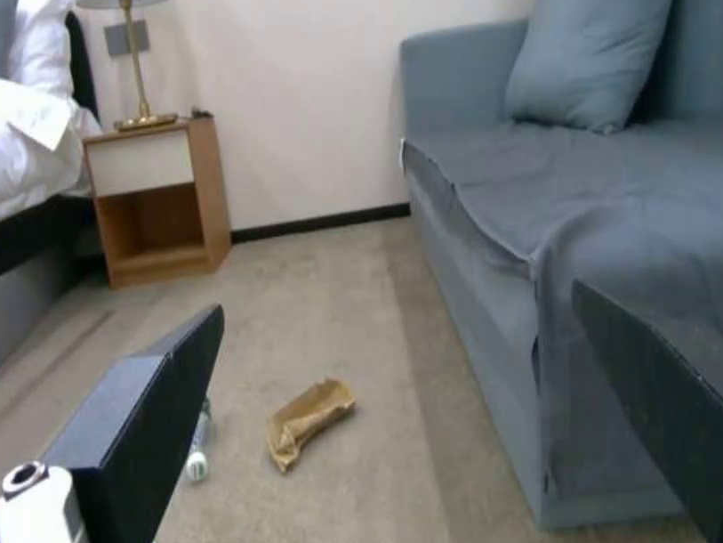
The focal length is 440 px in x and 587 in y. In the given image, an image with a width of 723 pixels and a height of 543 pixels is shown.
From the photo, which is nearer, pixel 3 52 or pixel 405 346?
pixel 405 346

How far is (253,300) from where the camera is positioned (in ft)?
4.626

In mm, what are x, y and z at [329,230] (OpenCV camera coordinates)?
(-144, -137, 1970)

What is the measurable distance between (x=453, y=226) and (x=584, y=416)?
41.4 cm

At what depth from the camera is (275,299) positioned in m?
1.398

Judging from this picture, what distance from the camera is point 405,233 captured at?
178.7 cm

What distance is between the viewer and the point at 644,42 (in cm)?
106.6

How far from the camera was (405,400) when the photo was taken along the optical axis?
0.866 m

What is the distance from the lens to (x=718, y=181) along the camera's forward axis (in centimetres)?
60.2

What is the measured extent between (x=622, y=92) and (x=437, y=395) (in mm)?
763

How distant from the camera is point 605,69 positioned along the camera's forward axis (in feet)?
3.610

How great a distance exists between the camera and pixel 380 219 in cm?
200.2

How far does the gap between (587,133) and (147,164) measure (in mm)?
1436

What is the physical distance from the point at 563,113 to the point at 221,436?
3.561ft

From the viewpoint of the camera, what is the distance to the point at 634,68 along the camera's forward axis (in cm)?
107.4

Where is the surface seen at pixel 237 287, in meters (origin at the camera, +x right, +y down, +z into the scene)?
(-0.429, 0.042, 1.521)

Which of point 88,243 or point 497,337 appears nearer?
point 497,337

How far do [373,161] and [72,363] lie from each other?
1258mm

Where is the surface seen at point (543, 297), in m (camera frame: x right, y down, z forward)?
(0.180, 0.019, 0.430)

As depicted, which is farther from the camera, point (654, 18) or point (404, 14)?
point (404, 14)

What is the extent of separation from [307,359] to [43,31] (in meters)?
1.478

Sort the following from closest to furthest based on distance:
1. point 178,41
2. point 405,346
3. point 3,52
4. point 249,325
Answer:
1. point 405,346
2. point 249,325
3. point 3,52
4. point 178,41

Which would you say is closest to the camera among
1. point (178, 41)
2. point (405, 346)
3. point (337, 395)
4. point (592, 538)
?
point (592, 538)
